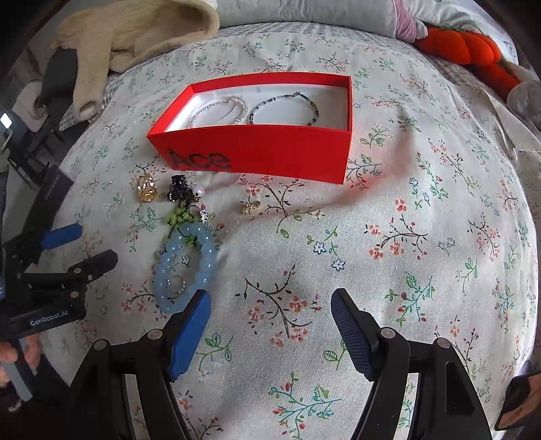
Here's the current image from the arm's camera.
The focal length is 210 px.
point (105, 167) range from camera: 8.9 in
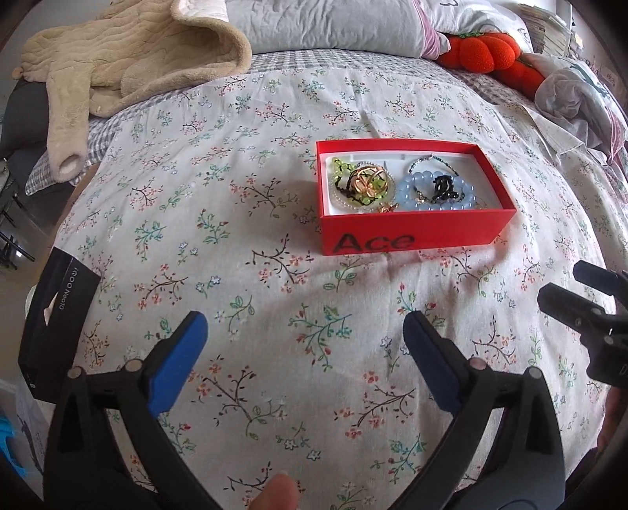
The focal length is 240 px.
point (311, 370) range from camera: 6.2 in
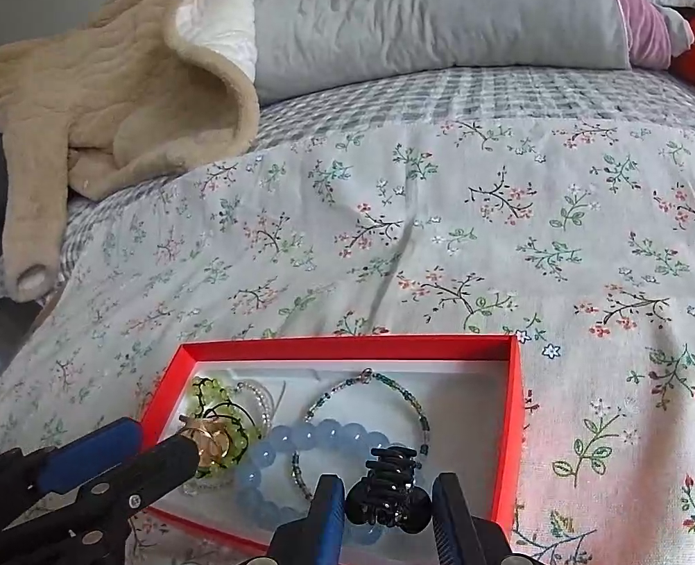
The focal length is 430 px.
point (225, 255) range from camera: 16.8 in
